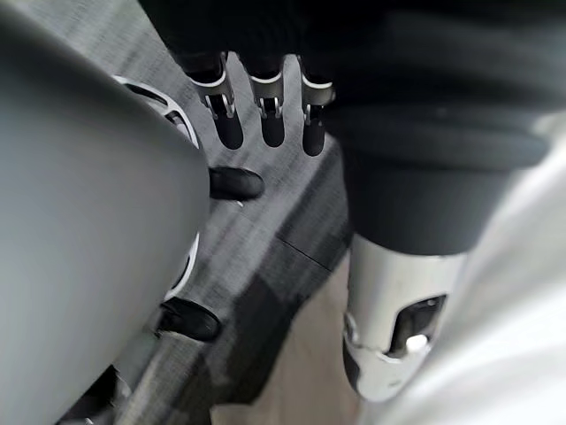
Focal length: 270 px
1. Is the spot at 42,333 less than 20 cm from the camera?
Yes
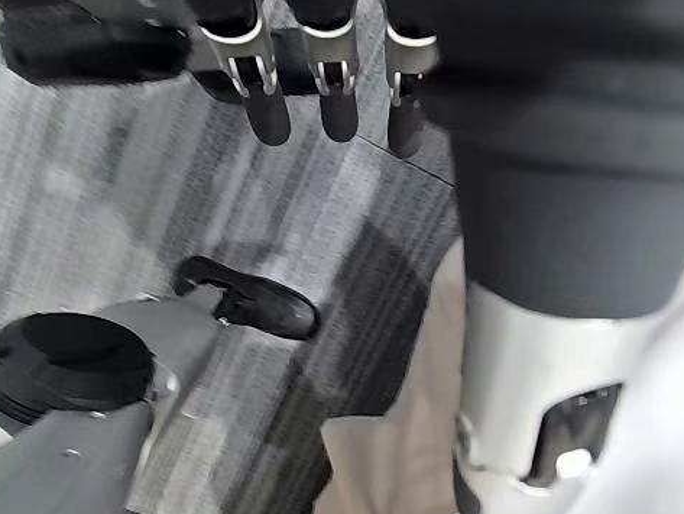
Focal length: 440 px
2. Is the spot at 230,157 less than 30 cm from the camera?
No
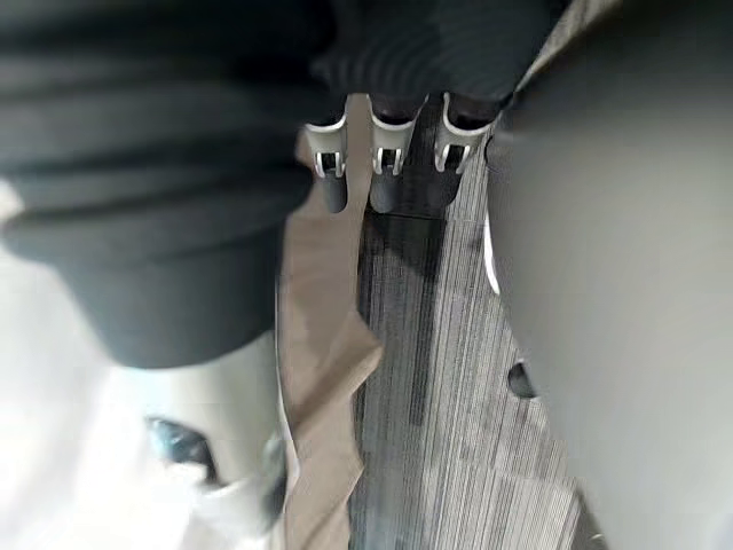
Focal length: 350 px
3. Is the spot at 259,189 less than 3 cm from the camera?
No
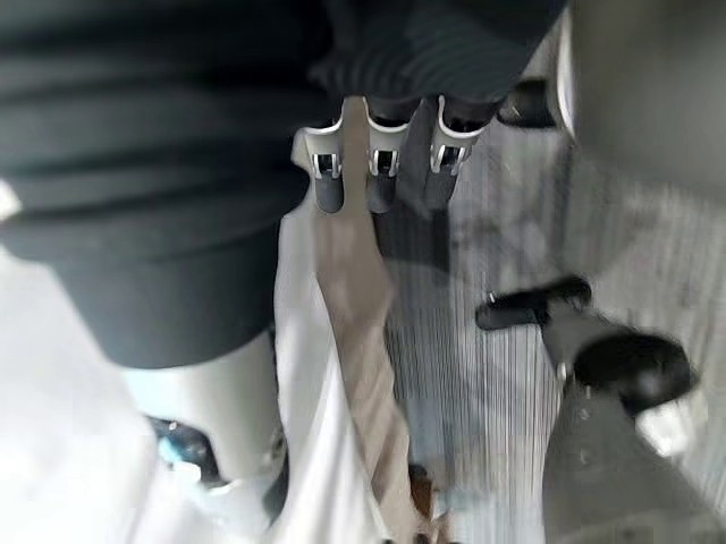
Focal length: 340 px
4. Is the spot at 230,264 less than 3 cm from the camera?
No
